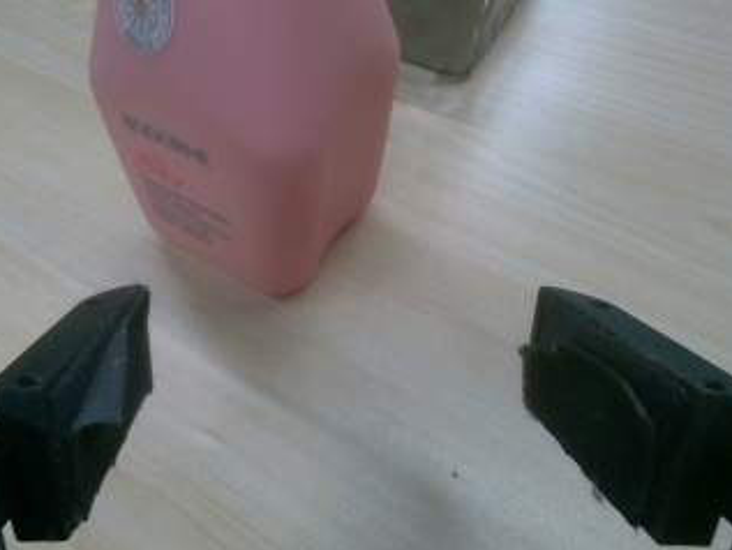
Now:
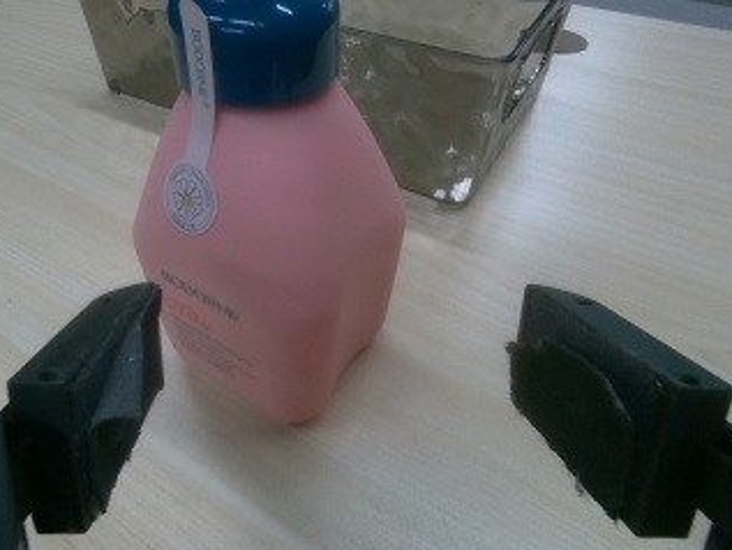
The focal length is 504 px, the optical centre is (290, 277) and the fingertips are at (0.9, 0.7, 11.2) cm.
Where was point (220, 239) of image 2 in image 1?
[181, 58]
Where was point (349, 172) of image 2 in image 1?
out of view
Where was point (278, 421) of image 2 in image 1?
[259, 293]
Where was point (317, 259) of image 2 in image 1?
[295, 87]
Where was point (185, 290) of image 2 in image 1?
[150, 135]
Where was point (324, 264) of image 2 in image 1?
[303, 94]
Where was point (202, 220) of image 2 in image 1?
[158, 34]
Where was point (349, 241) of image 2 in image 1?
[332, 69]
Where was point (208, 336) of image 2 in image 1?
[180, 194]
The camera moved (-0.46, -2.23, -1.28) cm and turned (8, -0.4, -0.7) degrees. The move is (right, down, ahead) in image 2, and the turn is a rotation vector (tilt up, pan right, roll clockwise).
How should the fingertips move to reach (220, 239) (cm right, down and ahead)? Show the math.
In image 1: (181, 58)
Lens distortion: small
Corrected for the turn = (181, 58) rotated by (-8, 0.4, 0.7) degrees = (192, 136)
Disparity in y = 136 - 239 = -103 px
Pixels from centre = 136 - 277 = -141 px
Depth = (focal length × move down - pixels from centre × move ahead) / disparity = (504 × (-2.23) - (-141) × (-1.28)) / (-103) = (-1123.92 - 180.48) / (-103) = -1304.4 / (-103) = 12.7 cm
Right of the camera = (x - centre x) × depth / focal length = (220 - 290) × 12.7 / 504 = -1.8 cm
Down from the camera = (y - centre y) × depth / focal length = (239 - 277) × 12.7 / 504 = -1.0 cm
Offset = (right, down, depth) - fingertips = (-1.8, -1.0, 12.7) - (0.9, 0.7, 11.2) = (-2.7, -1.7, 1.5) cm
Is that point where the fingertips would close? no
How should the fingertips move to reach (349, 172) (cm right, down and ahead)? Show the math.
In image 1: out of view, so can't triangulate
Estimated depth ≈ 12.3 cm
Right of the camera = (x - centre x) × depth / focal length = (349 - 290) × 12.3 / 504 = 1.4 cm
Down from the camera = (y - centre y) × depth / focal length = (172 - 277) × 12.3 / 504 = -2.6 cm
Offset = (right, down, depth) - fingertips = (1.4, -2.6, 12.3) - (0.9, 0.7, 11.2) = (0.5, -3.3, 1.1) cm
Is that point where the fingertips would close? no
